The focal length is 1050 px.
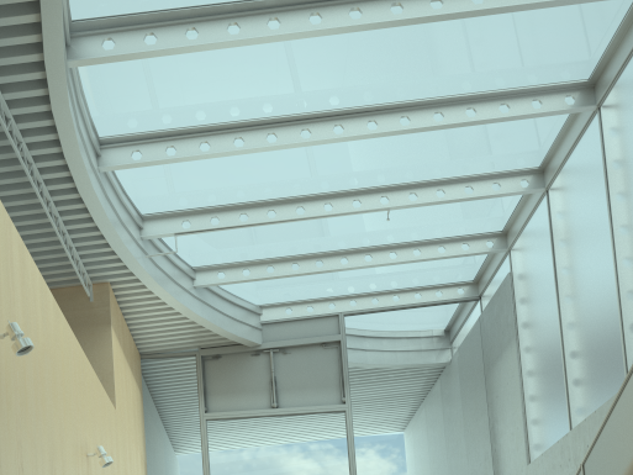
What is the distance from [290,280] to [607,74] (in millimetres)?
5240

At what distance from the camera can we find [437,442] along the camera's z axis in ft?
46.7

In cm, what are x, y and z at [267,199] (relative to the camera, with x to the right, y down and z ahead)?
(-52, -36, 1161)

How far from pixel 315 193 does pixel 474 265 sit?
3650 mm

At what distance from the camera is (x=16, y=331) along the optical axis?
234 inches

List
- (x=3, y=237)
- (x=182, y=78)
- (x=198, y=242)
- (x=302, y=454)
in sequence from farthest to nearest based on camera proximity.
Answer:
(x=302, y=454), (x=198, y=242), (x=182, y=78), (x=3, y=237)

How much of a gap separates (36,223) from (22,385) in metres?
3.87

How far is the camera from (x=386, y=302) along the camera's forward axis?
15.0m

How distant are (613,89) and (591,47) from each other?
418mm

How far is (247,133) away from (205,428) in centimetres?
532

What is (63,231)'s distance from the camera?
10.3m

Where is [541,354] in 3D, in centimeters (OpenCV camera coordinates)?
(252, 128, 1204)

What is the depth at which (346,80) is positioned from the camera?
381 inches

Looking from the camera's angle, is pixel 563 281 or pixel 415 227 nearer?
pixel 563 281

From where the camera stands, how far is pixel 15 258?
22.5ft

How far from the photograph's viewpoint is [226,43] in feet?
27.6

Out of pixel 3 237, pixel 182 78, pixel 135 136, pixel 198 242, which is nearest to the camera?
pixel 3 237

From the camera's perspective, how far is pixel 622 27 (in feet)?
31.4

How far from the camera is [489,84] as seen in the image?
1012 cm

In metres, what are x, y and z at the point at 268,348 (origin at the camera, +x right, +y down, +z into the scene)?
(-0.66, 1.47, 14.63)

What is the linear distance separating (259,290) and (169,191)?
134 inches

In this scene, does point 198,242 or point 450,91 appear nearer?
point 450,91

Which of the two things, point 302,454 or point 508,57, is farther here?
point 302,454
